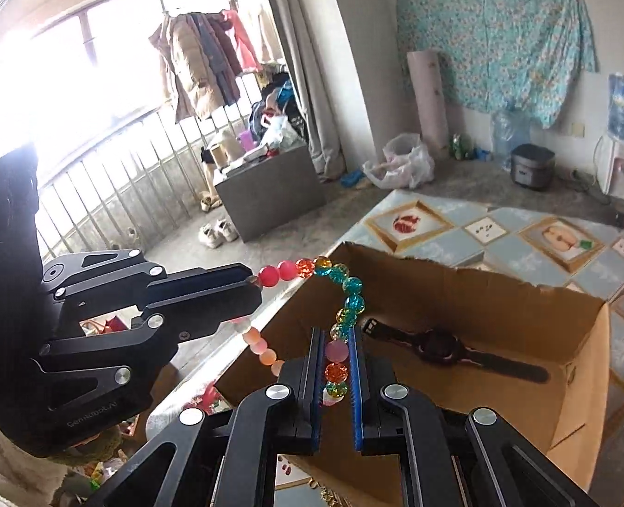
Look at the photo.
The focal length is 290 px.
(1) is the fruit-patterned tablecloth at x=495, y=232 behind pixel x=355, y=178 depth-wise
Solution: No.
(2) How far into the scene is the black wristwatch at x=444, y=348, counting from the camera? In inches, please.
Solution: 10.8 inches.
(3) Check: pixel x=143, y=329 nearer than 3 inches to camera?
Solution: No.
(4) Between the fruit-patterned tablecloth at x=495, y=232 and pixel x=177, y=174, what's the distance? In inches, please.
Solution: 97.5 inches.
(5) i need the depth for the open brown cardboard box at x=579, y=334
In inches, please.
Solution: 7.2 inches.
